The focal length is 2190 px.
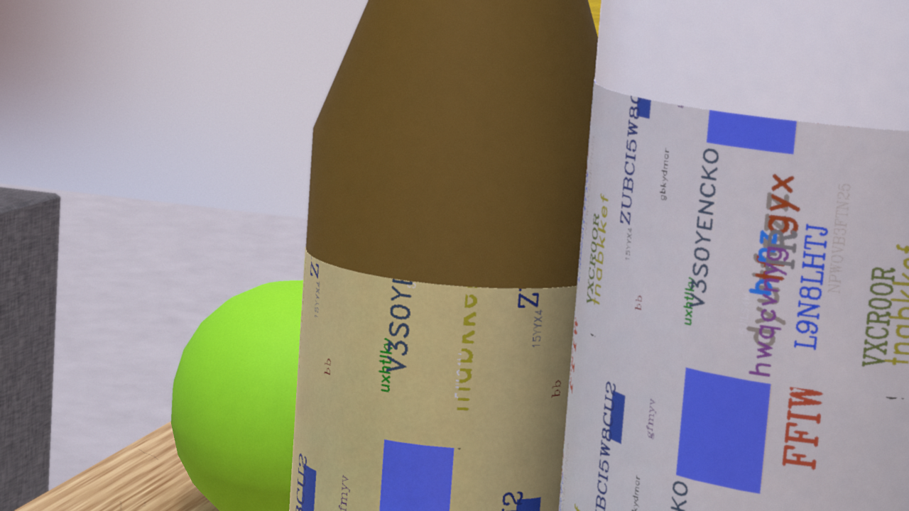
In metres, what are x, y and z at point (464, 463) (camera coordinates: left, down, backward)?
(-0.002, 0.038, -0.396)

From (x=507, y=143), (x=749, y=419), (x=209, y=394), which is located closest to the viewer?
(x=749, y=419)

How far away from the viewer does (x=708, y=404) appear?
334 mm

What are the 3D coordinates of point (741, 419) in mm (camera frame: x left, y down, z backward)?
(-43, 25, -331)

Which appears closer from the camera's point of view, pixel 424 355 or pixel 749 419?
pixel 749 419

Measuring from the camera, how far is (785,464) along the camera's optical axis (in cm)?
32.9

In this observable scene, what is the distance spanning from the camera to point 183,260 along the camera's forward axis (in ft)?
15.269

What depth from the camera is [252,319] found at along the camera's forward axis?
596 millimetres

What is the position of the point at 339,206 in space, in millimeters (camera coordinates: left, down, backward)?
(21, -9, -399)

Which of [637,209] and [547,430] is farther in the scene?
[547,430]

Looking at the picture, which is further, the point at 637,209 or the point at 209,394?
the point at 209,394

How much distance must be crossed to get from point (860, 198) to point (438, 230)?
0.303ft

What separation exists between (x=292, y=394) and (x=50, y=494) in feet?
0.336

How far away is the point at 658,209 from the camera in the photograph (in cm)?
33.8

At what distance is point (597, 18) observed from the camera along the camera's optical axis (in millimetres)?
1032

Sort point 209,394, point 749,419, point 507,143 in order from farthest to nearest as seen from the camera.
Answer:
point 209,394
point 507,143
point 749,419

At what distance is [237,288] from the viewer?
4.395 metres

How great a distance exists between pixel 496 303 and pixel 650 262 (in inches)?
2.24

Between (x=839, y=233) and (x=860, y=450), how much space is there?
33mm

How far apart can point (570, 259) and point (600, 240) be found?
0.044 meters

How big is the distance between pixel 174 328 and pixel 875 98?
371.2cm

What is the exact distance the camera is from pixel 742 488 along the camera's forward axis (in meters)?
0.332

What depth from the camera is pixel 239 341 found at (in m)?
0.592
